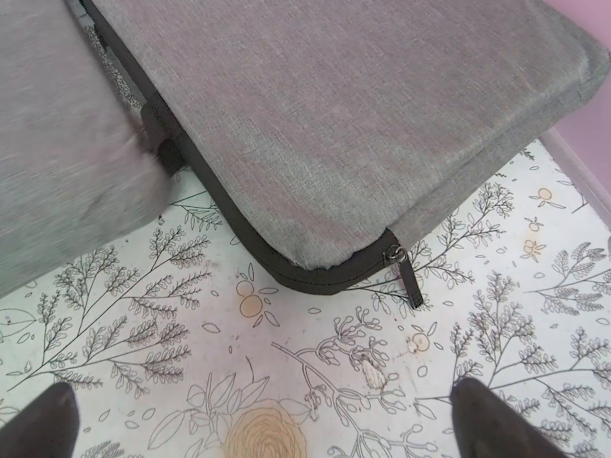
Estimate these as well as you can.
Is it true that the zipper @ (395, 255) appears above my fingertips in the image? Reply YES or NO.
YES.
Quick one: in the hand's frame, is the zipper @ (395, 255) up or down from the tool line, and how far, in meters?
Down by 0.036 m.
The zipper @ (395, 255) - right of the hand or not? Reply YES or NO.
YES.
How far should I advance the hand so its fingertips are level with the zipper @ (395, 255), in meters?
About 0.113 m.
